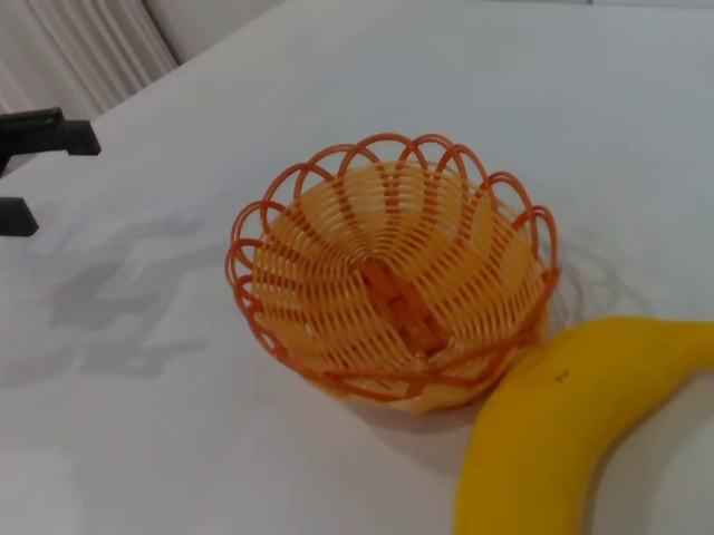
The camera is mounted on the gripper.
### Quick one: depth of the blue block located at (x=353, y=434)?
I don't see the blue block anywhere in the frame.

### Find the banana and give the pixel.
(x=557, y=424)

